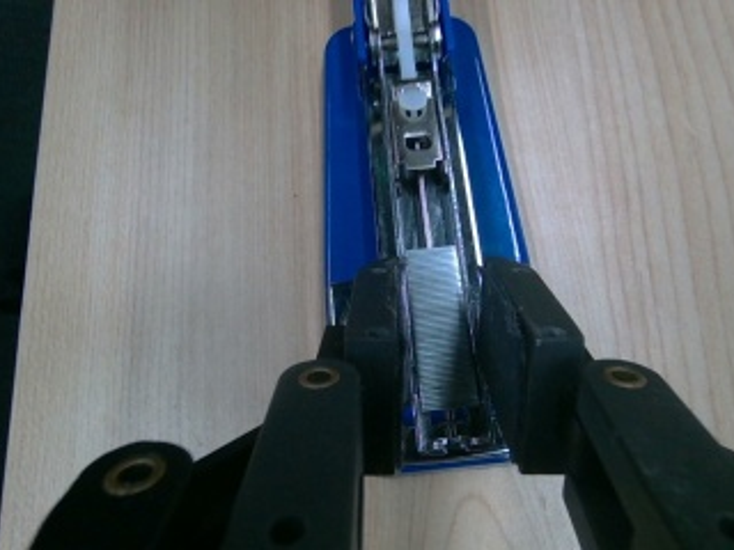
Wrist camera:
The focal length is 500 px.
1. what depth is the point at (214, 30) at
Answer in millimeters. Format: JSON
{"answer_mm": 174}
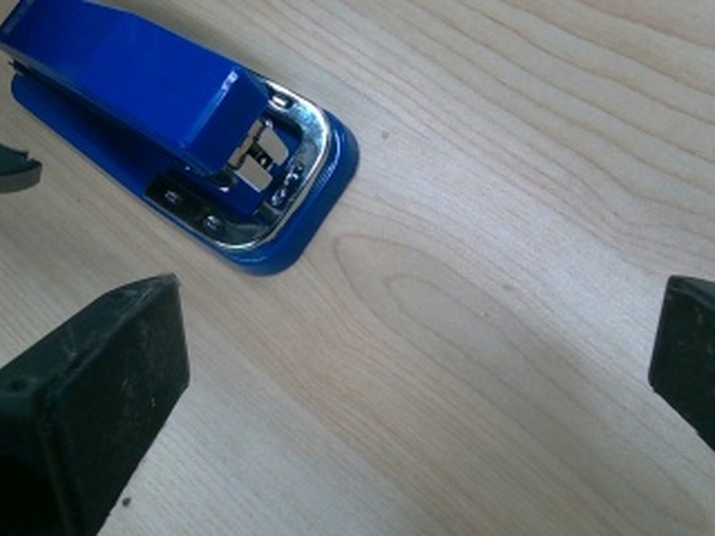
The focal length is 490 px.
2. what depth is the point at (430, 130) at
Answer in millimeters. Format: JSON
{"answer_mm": 158}
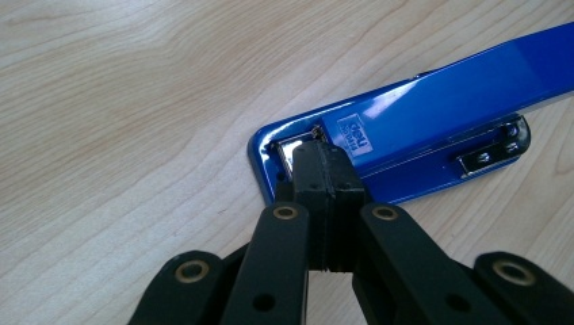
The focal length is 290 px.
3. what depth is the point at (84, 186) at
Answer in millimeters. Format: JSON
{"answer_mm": 117}
